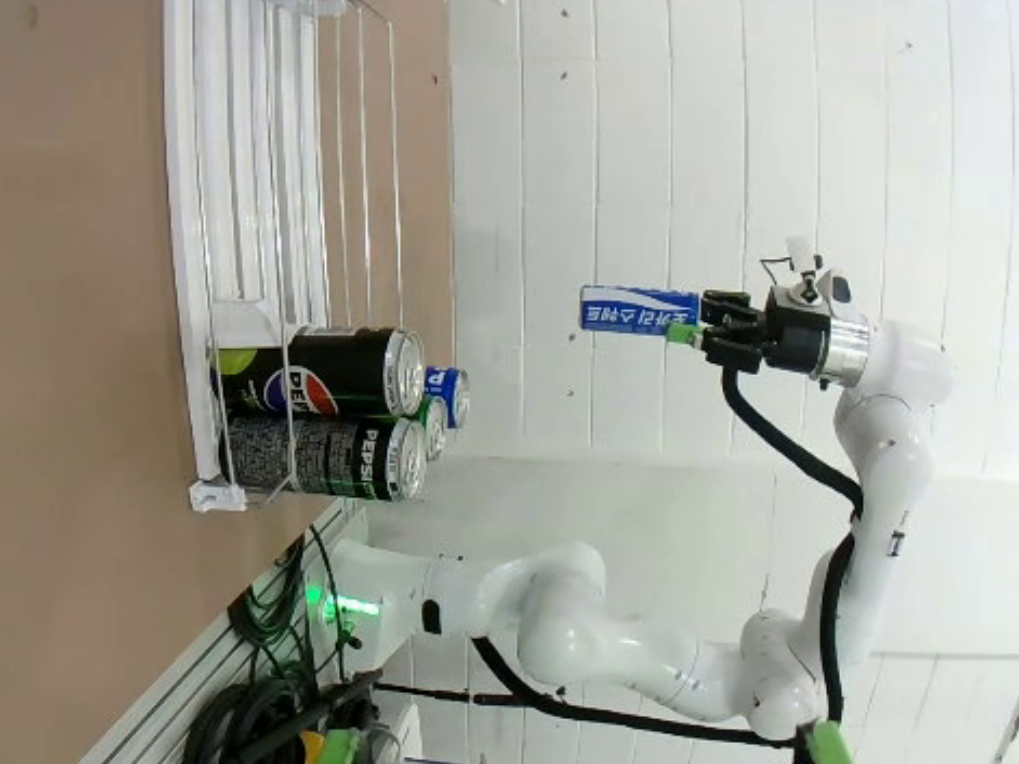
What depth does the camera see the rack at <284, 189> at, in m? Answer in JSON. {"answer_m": 0.578}
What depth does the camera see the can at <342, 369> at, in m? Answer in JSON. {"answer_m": 0.473}
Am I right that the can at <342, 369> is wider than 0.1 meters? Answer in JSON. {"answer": false}
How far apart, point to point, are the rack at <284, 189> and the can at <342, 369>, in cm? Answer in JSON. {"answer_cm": 20.7}
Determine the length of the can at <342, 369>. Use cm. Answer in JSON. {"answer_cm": 13.3}
